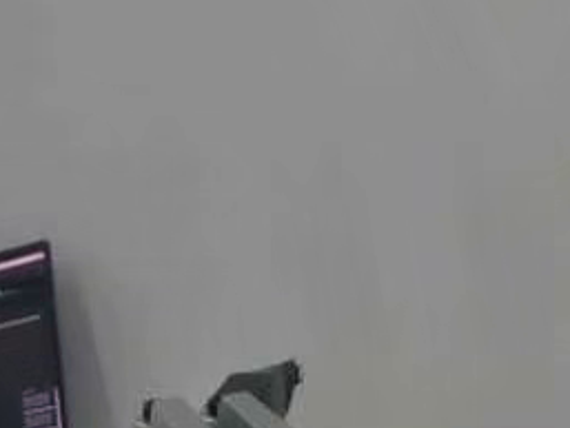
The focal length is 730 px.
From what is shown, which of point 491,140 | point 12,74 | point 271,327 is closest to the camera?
point 491,140

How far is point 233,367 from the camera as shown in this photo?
0.75m

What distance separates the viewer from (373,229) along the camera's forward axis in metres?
0.70

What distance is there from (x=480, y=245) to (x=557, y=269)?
0.07 m

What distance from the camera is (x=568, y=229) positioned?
2.078 ft

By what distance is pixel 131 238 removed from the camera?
2.588 feet

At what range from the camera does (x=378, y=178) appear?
27.45 inches

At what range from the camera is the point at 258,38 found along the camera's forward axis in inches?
29.08

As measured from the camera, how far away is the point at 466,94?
0.67 m

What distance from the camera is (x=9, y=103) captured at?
0.84m

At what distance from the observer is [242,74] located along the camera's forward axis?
0.74 m

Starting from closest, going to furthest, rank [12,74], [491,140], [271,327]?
[491,140]
[271,327]
[12,74]

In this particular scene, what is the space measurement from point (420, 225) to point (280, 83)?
0.648ft

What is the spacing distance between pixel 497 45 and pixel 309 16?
0.616 ft

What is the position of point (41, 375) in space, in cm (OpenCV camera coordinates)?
(-23.6, 16.0, 78.0)

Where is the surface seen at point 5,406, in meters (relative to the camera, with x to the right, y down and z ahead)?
(-0.271, 0.191, 0.787)

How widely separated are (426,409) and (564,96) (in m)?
0.32

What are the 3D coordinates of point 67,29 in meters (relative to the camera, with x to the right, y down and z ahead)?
(-0.223, -0.194, 0.814)

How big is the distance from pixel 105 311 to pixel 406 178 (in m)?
0.34

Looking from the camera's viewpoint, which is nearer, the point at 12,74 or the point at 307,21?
the point at 307,21

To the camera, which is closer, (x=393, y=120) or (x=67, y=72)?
(x=393, y=120)

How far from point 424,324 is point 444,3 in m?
0.30

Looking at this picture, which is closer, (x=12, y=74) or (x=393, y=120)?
(x=393, y=120)
